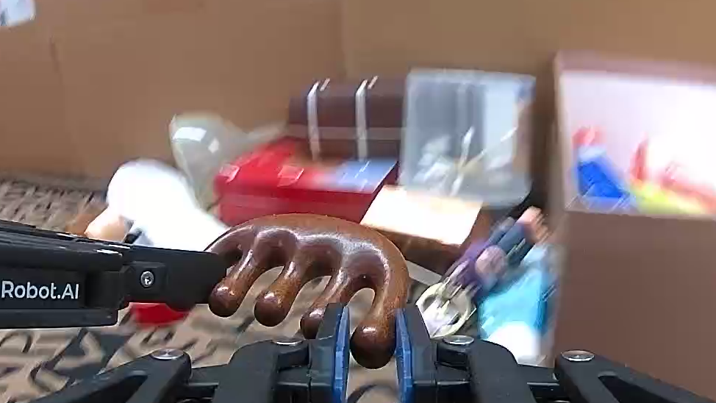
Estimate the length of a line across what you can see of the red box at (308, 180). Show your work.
Real size ≈ 14.6 cm
Edges: (214, 183), (392, 178)
Size in pixels = √((392 − 214)² + (183 − 178)²) = 178 px
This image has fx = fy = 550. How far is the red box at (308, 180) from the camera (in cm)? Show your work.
Depth = focal length × real size / size in pixels = 550 × 14.6 / 178 = 45.1 cm
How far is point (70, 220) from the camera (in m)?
0.506
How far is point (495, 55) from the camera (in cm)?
43.6
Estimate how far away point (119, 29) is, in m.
0.511
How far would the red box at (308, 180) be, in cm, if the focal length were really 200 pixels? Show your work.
Depth = focal length × real size / size in pixels = 200 × 14.6 / 178 = 16.4 cm
